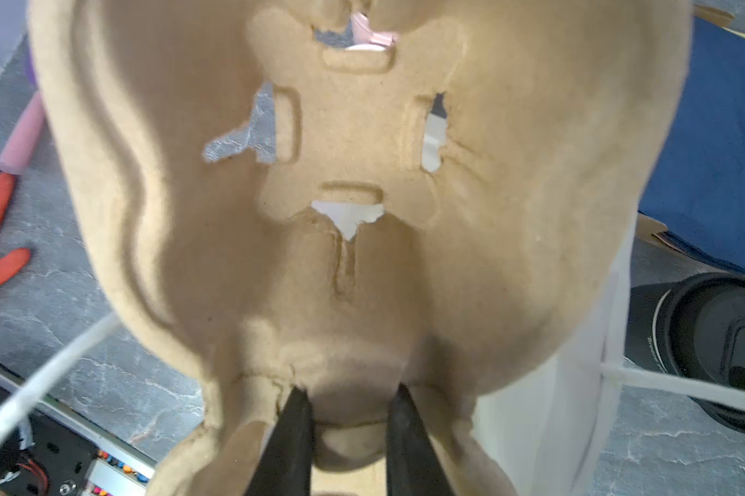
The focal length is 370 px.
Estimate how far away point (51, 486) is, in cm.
37.7
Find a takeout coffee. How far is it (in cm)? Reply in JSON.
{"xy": [722, 353], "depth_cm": 24.0}
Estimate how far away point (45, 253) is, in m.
0.435
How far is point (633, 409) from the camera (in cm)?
34.4
